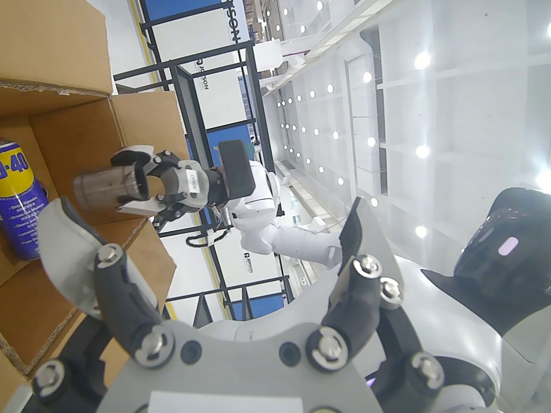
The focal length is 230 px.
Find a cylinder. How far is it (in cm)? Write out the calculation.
Pixel: (109, 188)
Edge pixels: (76, 197), (146, 179)
Size in pixels = sqrt((146 - 76)^2 + (197 - 179)^2) = 72 px
Physical size: about 8.5 cm
Distance = focal length * physical size / size in pixels = 230 * 8.5 / 72 = 27.2 cm
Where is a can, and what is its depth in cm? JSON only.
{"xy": [1, 174], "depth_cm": 26.5}
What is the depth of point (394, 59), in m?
4.808
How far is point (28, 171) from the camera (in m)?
0.299
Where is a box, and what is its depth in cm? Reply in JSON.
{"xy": [27, 62], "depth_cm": 20.5}
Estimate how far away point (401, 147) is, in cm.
509.9
